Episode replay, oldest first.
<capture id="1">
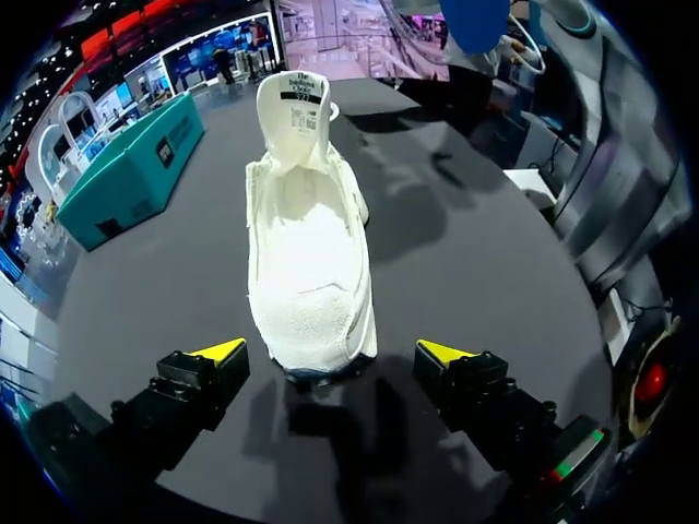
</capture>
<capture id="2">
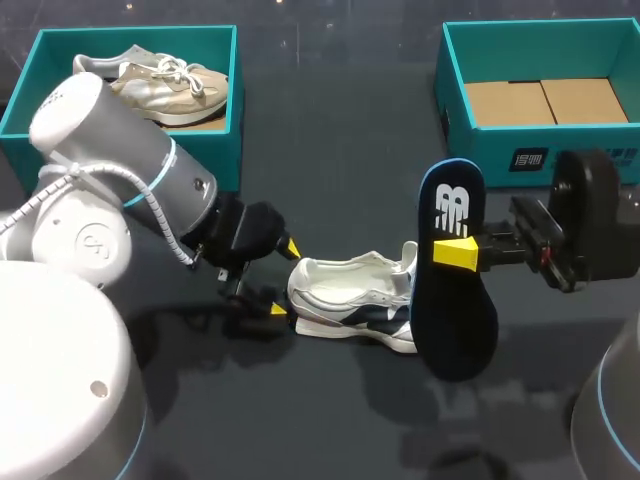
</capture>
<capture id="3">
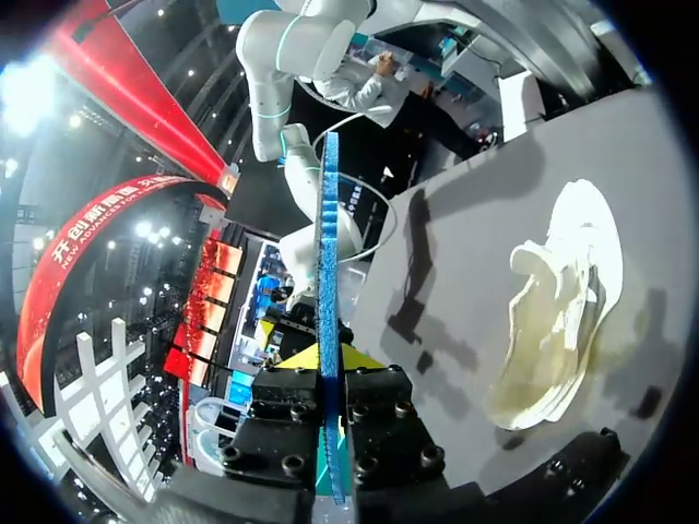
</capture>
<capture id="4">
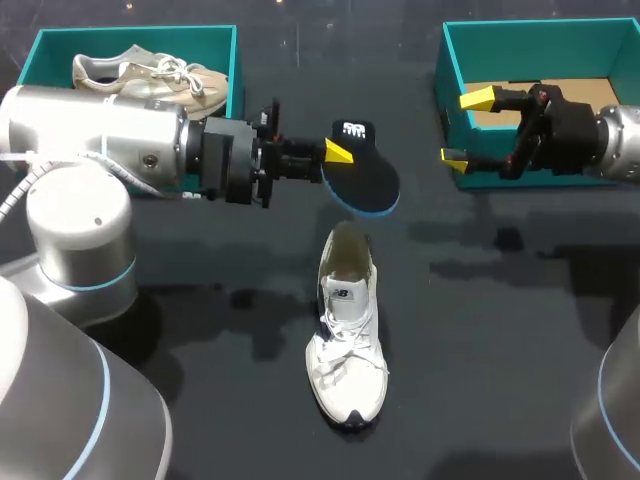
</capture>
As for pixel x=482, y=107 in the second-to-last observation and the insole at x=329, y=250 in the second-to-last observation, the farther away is pixel x=482, y=107 in the second-to-last observation.
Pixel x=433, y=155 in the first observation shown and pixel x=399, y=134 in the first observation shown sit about 8.9 centimeters from each other.
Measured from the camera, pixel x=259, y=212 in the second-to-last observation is 207.5 centimeters away.
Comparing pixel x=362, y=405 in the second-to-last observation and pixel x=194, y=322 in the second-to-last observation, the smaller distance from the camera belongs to pixel x=362, y=405 in the second-to-last observation.
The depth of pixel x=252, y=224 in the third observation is 207.1 centimeters.
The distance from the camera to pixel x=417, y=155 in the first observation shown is 34.6 centimeters.
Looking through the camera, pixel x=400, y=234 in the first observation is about 25.5 centimeters away.
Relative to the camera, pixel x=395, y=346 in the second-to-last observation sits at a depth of 56.5 centimeters.
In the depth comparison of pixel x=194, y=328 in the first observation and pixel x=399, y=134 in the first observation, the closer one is pixel x=194, y=328 in the first observation.
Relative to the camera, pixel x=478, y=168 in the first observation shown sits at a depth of 32.6 centimeters.
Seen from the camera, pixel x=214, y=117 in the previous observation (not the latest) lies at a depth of 479.6 centimeters.
